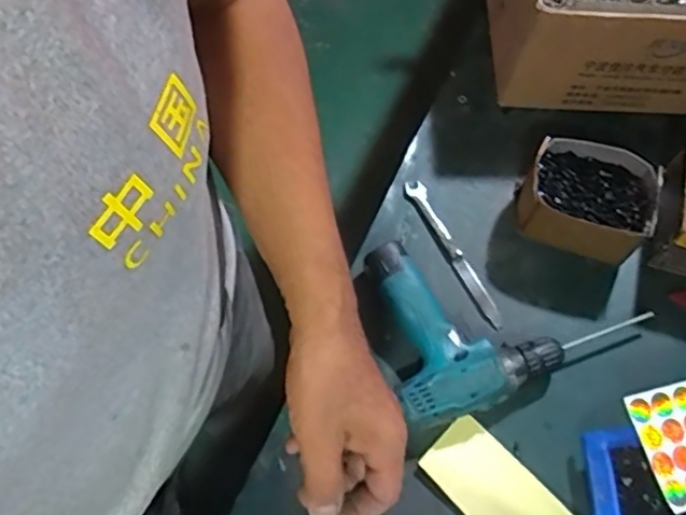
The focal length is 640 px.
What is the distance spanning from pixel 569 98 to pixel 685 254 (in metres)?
0.253

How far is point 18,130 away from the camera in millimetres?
193

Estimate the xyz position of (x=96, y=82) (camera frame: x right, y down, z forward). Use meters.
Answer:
(-0.077, -0.056, 0.207)

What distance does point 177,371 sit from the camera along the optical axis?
1.156 ft

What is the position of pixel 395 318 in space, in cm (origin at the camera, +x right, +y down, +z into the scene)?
(6.0, 6.3, 70.3)

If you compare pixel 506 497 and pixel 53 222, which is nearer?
pixel 53 222

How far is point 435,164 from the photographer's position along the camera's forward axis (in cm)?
81.4

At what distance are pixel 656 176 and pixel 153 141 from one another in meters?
0.646

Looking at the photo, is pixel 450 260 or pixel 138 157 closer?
pixel 138 157

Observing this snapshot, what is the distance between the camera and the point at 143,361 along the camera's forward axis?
1.078ft

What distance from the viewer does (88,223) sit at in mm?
228

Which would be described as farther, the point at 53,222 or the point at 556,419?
the point at 556,419

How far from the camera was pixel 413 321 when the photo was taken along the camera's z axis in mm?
693

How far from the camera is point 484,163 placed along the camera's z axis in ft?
2.710

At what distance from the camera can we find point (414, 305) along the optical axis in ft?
2.286

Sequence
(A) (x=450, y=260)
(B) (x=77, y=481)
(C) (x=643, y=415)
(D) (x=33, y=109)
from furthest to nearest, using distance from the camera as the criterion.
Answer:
1. (A) (x=450, y=260)
2. (C) (x=643, y=415)
3. (B) (x=77, y=481)
4. (D) (x=33, y=109)

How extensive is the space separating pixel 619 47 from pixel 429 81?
42.77 inches

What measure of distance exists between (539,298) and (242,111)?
0.475 m

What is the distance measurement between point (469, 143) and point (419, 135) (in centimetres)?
6.8

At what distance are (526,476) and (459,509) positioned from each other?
2.95 inches

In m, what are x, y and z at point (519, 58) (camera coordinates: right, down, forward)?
(0.231, -0.260, 0.787)

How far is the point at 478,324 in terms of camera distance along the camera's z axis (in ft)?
2.414

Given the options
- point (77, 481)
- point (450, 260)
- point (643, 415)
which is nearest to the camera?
point (77, 481)
